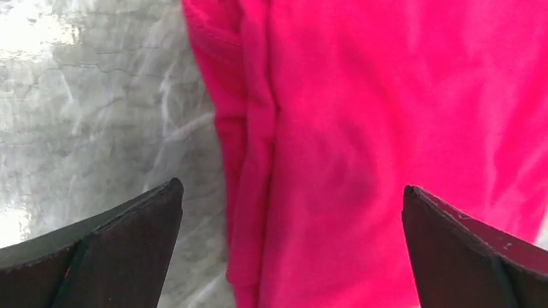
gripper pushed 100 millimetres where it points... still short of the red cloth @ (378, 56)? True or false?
False

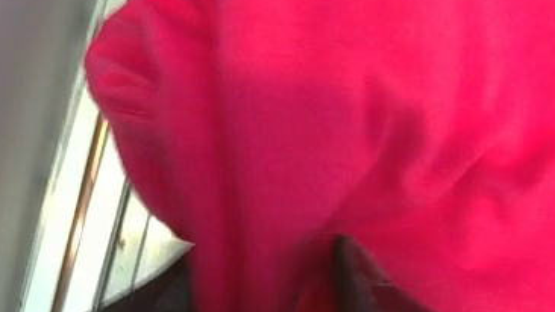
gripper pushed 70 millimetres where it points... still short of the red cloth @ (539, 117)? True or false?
False

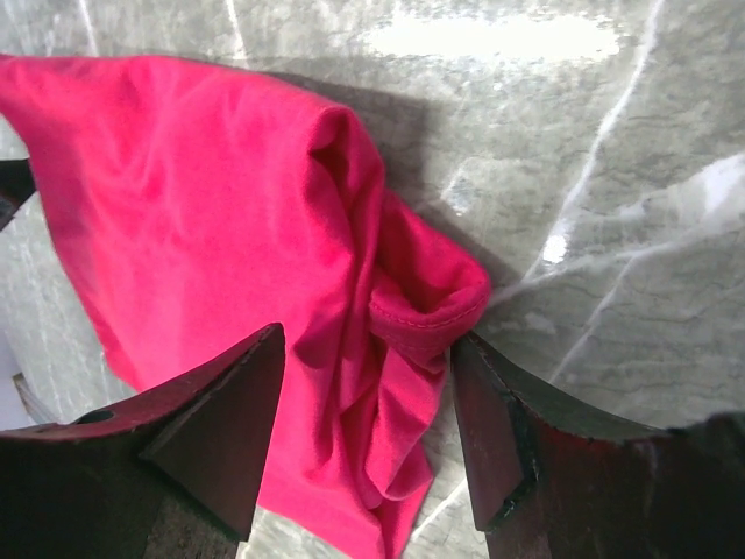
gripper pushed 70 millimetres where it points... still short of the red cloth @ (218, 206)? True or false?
False

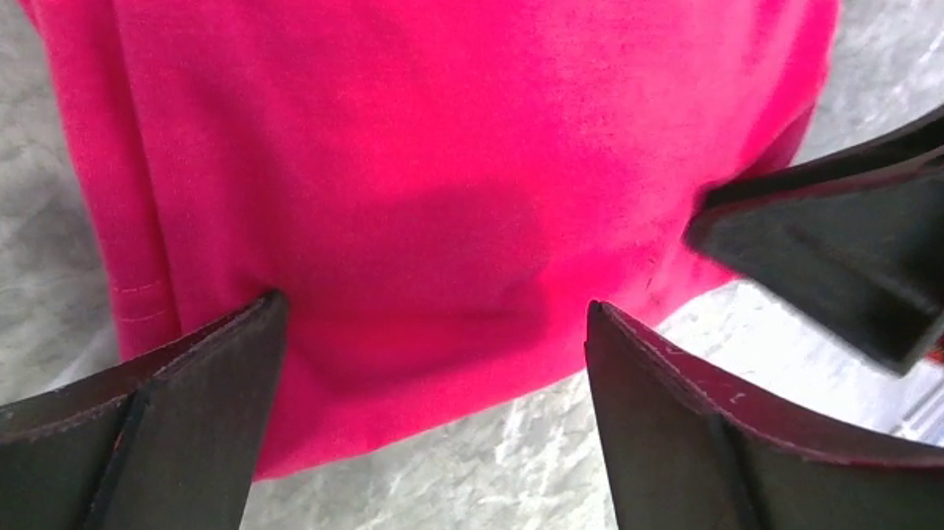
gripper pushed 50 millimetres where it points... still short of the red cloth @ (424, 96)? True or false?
False

